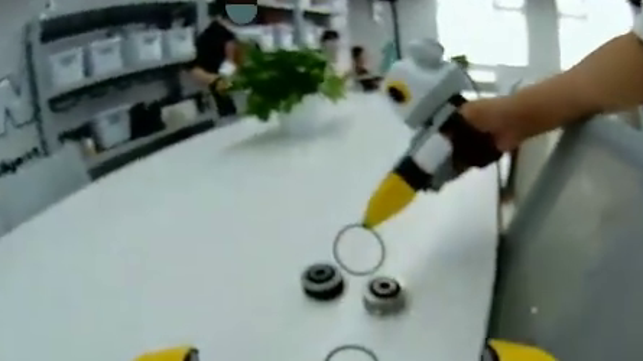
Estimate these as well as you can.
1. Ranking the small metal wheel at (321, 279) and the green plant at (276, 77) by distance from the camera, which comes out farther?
The green plant is the farther one.
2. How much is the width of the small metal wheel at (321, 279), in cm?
Around 4.0 centimetres, I'd say.
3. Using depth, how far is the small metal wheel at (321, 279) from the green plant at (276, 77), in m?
Approximately 0.704 metres.
